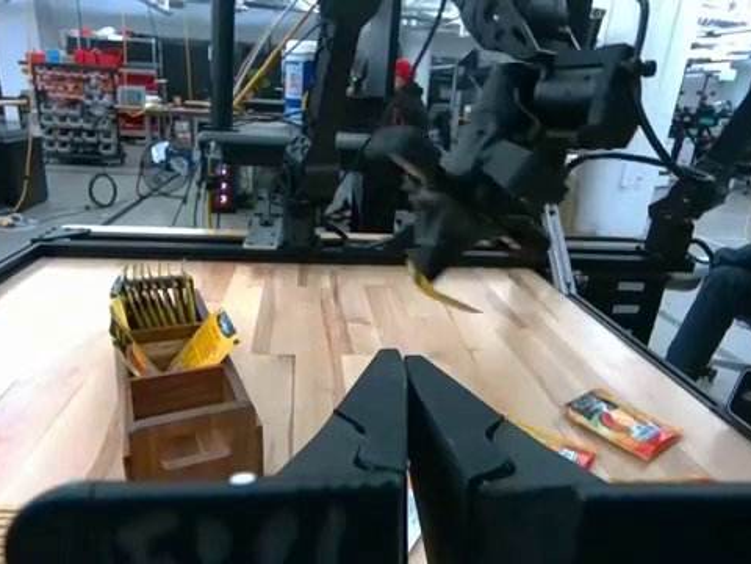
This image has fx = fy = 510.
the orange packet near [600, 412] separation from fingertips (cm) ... 44.6
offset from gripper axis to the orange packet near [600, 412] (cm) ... 21.7 right; 22.4 down
